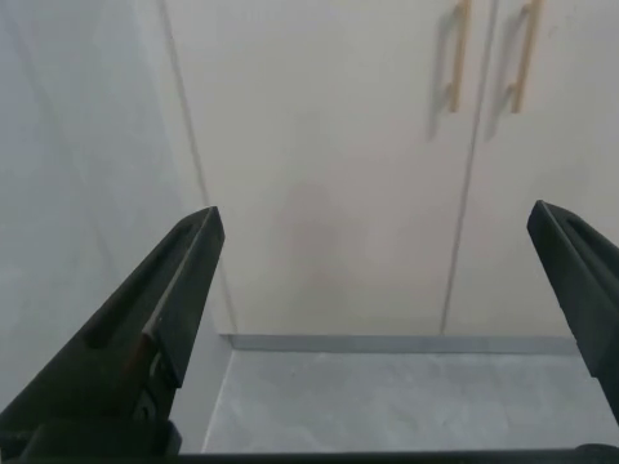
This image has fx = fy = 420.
[request] Measure pixel (18, 339) to the double cabinet doors @ (490, 154), straight line.
[reply] About 23.3 in
[request] Measure pixel (41, 205) to pixel (446, 40), straight line.
[reply] About 19.0 in
[request] Measure pixel (479, 254) to pixel (535, 405), straight line.
[reply] About 13.8 in
